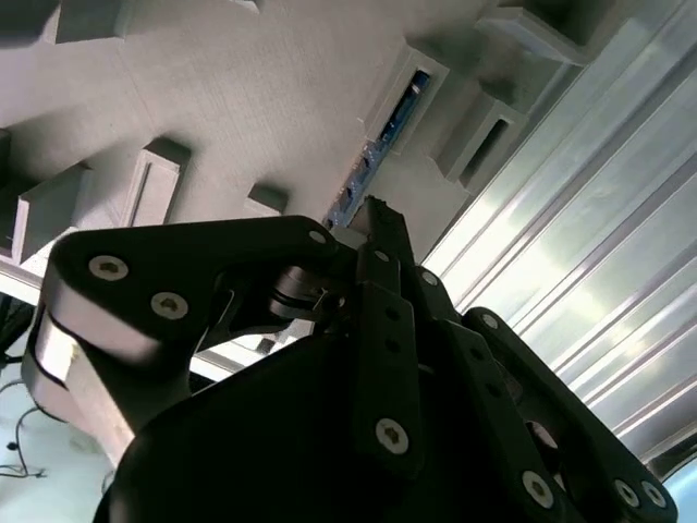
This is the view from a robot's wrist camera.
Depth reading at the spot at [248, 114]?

0.182 metres

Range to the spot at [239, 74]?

0.174 metres

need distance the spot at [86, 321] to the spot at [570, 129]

0.198 metres

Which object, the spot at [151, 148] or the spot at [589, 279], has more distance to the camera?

the spot at [589, 279]

